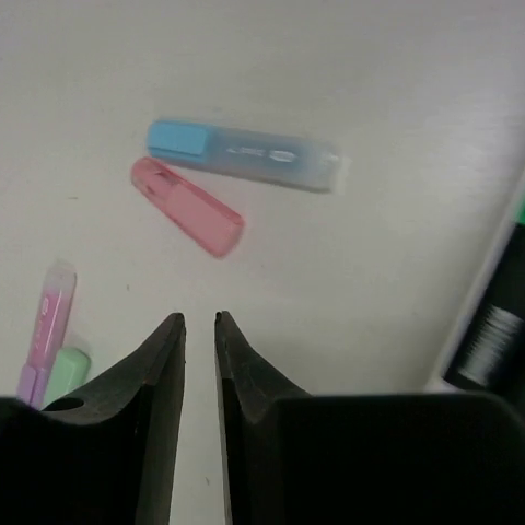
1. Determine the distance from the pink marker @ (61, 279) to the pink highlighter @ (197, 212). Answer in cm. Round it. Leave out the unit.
13
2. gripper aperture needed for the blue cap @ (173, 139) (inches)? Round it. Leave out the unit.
1
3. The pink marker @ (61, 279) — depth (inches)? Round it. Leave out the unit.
12
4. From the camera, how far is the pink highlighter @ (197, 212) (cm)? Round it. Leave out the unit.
25
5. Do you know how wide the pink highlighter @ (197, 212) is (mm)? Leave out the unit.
25
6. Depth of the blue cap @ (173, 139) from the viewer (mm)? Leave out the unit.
251
